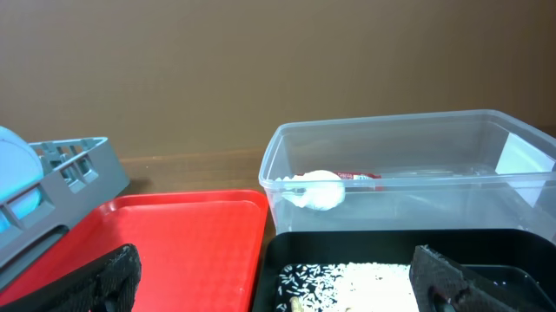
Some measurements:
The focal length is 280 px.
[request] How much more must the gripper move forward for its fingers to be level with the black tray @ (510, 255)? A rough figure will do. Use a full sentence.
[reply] Measured along the approach axis, the fingertips are short of the black tray by 14 centimetres.
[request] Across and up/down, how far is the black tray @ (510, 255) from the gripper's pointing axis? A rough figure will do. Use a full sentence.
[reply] Aligning the claw with the black tray @ (510, 255) in gripper coordinates takes 23 centimetres right and 14 centimetres down.
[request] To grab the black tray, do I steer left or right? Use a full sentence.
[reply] Compared with the jaws, the black tray is off to the right.
